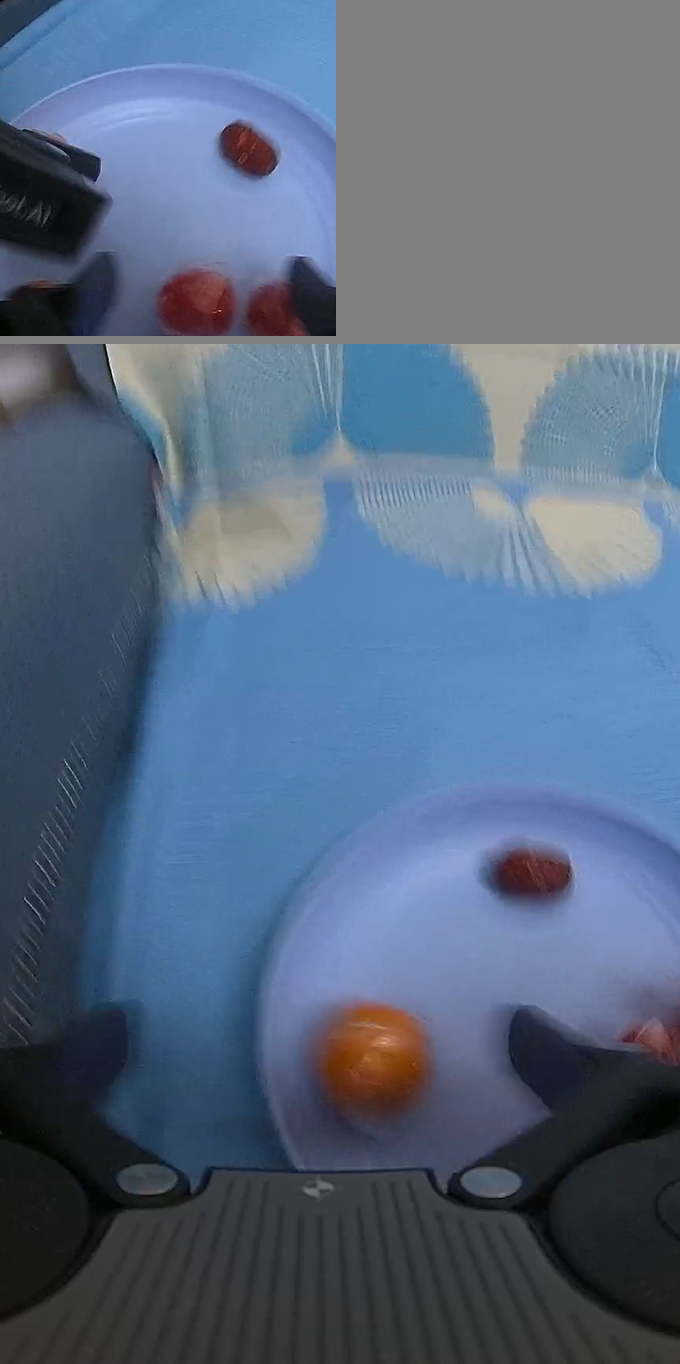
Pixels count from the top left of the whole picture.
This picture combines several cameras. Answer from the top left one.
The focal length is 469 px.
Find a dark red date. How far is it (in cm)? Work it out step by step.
Pixel: (248, 150)
Edges: (221, 131), (273, 169)
Size in the image = √((273 - 221)² + (169 - 131)²) = 64 px
Real size ≈ 3.5 cm
Distance = focal length · real size / size in the image = 469 · 3.5 / 64 = 25.6 cm
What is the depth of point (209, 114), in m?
0.264
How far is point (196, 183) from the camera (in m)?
0.241
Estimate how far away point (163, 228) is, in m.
0.225
